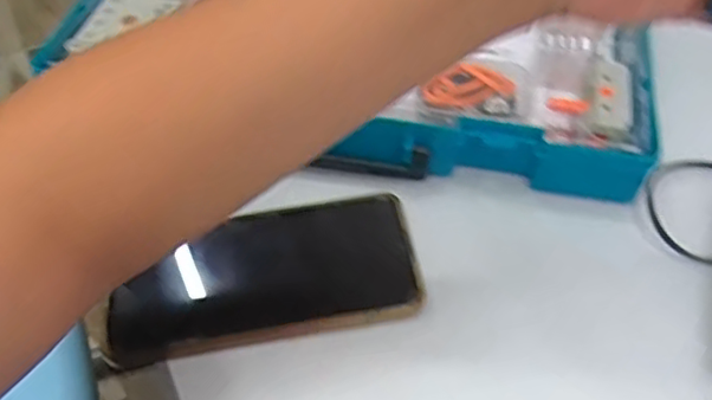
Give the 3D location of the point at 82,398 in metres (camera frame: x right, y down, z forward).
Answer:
(-0.224, 0.162, 0.573)

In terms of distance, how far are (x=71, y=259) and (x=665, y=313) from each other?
10.94 inches

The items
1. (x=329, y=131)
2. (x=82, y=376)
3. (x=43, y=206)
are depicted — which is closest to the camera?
(x=43, y=206)

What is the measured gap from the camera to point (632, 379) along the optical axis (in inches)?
13.17

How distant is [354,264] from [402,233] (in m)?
0.03

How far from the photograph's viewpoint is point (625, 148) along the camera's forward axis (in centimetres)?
37.2

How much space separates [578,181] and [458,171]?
67 mm

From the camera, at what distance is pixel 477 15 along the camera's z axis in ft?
0.81

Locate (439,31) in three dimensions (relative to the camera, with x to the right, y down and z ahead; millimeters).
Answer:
(30, -60, 250)

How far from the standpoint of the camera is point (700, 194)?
0.38 meters

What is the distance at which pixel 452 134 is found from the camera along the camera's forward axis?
1.235 ft

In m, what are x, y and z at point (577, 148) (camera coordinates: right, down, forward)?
(0.119, -0.028, 0.374)

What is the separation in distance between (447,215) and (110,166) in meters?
0.19

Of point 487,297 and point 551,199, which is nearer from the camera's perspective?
point 487,297

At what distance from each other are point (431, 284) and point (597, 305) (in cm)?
8.5

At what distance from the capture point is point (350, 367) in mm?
337

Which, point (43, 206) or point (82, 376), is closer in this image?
point (43, 206)

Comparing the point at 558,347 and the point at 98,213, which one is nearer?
the point at 98,213

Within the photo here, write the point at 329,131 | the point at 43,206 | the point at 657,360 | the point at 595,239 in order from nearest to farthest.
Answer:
the point at 43,206
the point at 329,131
the point at 657,360
the point at 595,239

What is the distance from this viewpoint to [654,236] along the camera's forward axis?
37.4 cm

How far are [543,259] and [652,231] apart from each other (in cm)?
6.3

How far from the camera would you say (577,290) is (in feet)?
1.18

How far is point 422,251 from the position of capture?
1.202 ft
